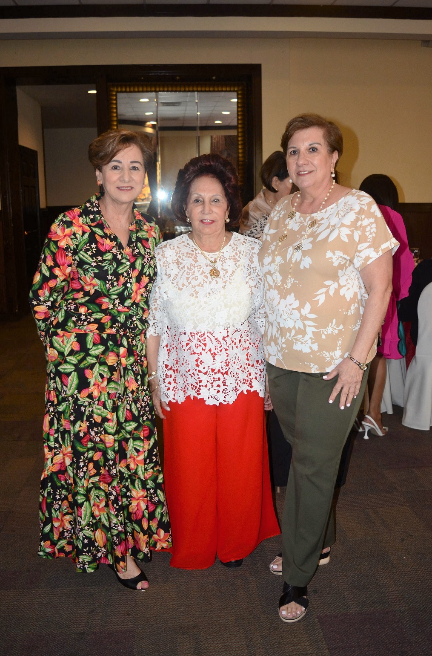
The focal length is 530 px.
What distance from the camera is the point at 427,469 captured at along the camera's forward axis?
3072 millimetres

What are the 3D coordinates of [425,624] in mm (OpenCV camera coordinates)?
(741, 1049, 1864)

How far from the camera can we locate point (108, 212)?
1.99 m

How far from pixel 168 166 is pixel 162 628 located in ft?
19.1

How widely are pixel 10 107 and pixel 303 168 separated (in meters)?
6.38

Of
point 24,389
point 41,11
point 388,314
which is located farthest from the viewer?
point 41,11

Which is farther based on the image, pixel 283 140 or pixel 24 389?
pixel 24 389

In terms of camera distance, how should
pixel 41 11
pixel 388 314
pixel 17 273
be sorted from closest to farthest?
pixel 388 314, pixel 41 11, pixel 17 273

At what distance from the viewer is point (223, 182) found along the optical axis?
80.8 inches

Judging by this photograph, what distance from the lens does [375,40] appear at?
20.9 ft

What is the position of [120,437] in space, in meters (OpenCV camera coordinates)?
(-0.37, 0.42, 2.04)

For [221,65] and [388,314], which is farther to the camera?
[221,65]

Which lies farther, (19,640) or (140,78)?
(140,78)

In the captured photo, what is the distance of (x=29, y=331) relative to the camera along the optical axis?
22.8 ft

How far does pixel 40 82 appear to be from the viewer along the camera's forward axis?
6.68 meters

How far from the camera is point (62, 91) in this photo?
8.51 meters

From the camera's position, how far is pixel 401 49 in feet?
21.2

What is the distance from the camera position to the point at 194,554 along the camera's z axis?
221 cm

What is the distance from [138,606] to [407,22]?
21.3 ft

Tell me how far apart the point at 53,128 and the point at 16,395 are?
9.00 meters

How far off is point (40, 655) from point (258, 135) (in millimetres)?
5985

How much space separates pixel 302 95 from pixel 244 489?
5679 millimetres

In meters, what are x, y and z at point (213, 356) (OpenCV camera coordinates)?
(-0.01, 0.11, 2.01)
